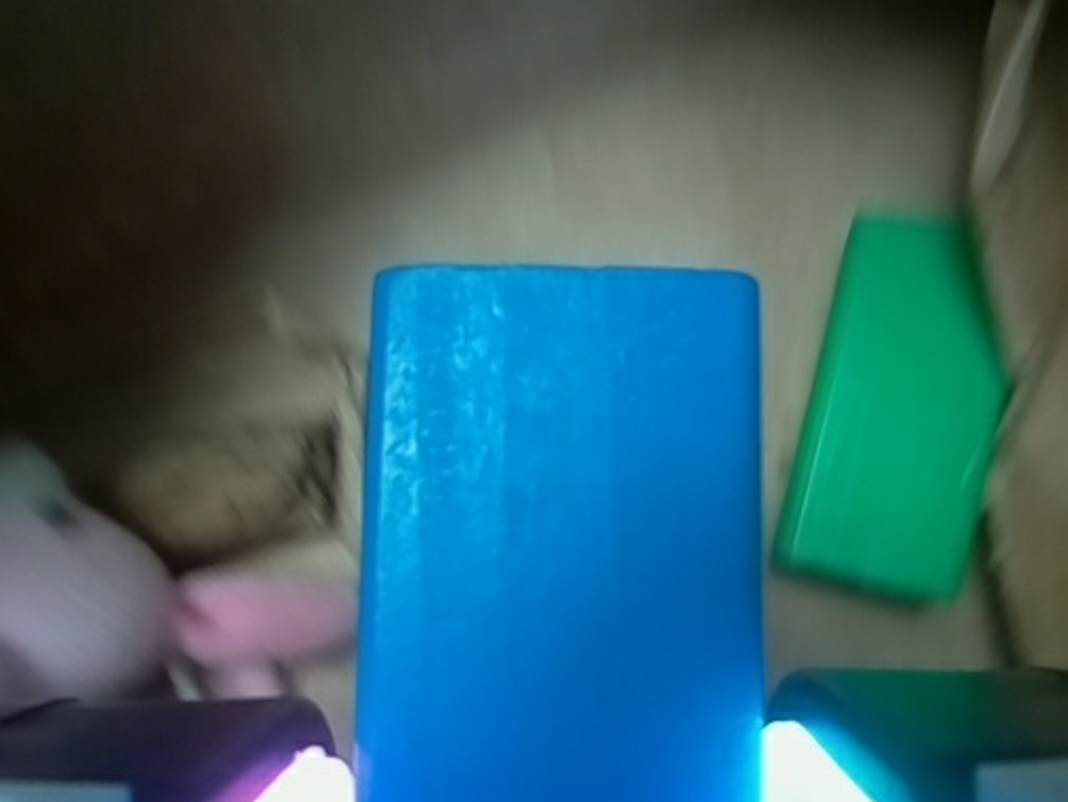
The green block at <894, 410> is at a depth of 11.1 centimeters.
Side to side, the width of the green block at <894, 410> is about 2.8 centimeters.
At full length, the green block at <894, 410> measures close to 6.3 centimeters.
